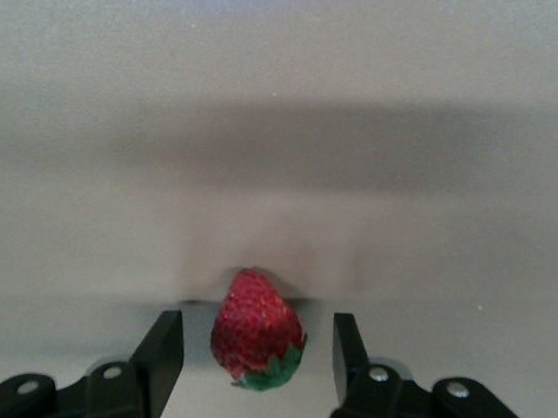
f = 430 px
Judging by the image, how wide do you think the strawberry is? I need it in inches. Tell me briefly.
The physical width of the strawberry comes out to 1.2 inches.
What distance separates the strawberry from the camera? I need it in inches. Tell me briefly.
The depth of the strawberry is 5.4 inches.
